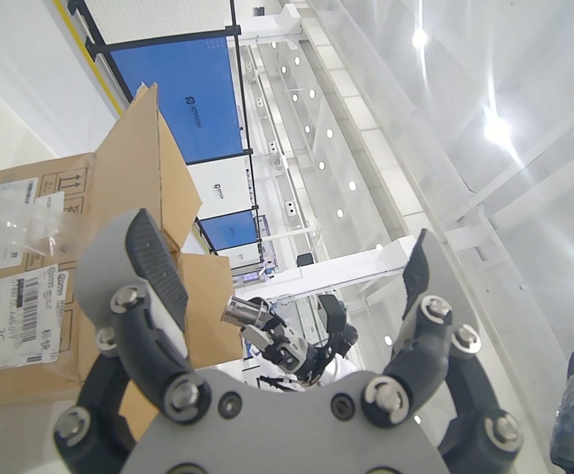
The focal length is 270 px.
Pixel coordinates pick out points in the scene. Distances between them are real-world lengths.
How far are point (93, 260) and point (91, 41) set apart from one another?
266.5cm

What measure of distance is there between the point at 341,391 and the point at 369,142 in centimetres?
567.9

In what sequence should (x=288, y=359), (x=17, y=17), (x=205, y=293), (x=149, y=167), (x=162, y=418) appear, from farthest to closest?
(x=17, y=17) → (x=205, y=293) → (x=288, y=359) → (x=149, y=167) → (x=162, y=418)

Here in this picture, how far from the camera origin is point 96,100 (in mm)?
1851

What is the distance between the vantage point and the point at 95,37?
5.832ft

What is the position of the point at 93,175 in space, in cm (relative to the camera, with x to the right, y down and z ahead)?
(-20.2, -6.4, 26.8)

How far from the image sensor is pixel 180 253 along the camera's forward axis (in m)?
0.561

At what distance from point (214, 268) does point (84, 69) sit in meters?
2.124

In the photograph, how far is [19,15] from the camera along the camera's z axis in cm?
114.8

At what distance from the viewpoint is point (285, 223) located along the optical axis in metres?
6.956

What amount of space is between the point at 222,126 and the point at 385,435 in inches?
119.17

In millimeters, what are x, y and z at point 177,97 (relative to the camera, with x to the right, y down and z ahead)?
(-1007, -1278, 2335)

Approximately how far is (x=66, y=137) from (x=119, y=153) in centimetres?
174.2

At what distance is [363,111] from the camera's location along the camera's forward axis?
17.514ft

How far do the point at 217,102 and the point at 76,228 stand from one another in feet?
8.622

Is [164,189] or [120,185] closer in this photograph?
[120,185]

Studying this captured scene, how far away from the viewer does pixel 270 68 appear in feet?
24.089

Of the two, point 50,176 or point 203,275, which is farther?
point 203,275

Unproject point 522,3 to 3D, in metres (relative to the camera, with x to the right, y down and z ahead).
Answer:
(2.743, -2.704, 2.612)

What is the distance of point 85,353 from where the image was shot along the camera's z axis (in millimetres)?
205

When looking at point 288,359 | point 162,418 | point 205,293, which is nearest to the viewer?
point 162,418

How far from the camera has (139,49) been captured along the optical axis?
1.900 m

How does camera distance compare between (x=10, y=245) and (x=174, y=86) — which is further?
(x=174, y=86)
